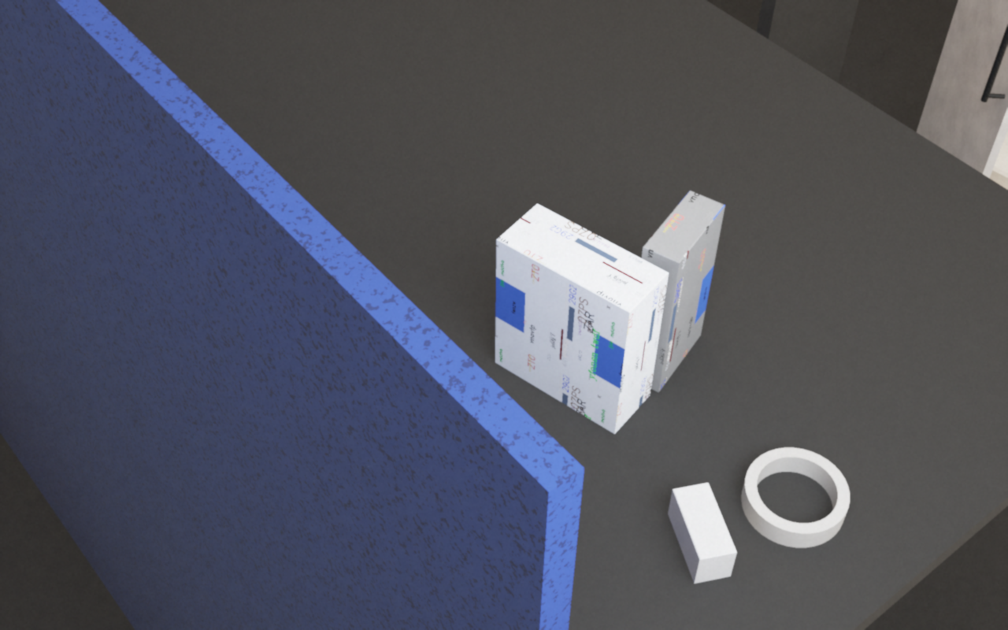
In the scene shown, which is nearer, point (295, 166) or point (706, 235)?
point (706, 235)

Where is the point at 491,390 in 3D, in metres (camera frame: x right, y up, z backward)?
(-0.005, -0.034, -0.576)

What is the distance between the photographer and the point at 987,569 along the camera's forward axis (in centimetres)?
226.1

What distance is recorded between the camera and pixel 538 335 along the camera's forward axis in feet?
4.14

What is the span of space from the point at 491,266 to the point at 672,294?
28.9cm

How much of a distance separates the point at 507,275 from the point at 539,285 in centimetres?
3.9

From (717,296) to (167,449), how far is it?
61.1 cm

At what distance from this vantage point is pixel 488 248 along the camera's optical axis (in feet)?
4.79

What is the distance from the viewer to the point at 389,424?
0.66 m

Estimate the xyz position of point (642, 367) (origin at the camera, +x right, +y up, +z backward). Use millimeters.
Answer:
(136, -51, -1254)

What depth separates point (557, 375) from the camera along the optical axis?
128.3 cm

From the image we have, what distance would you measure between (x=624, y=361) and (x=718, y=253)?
0.31 m

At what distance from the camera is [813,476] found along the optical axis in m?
1.24

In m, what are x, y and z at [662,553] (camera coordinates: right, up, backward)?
(0.147, -0.221, -1.188)

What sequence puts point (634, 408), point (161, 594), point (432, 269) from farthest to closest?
1. point (161, 594)
2. point (432, 269)
3. point (634, 408)

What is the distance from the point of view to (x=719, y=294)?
1.42 metres

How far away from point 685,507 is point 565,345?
19.5 centimetres

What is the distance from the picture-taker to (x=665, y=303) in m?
1.23

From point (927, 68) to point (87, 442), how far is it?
245.0 centimetres

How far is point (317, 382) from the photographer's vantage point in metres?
0.72

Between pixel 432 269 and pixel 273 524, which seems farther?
pixel 432 269

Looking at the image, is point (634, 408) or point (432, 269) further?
point (432, 269)

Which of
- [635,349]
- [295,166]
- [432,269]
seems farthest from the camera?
[295,166]
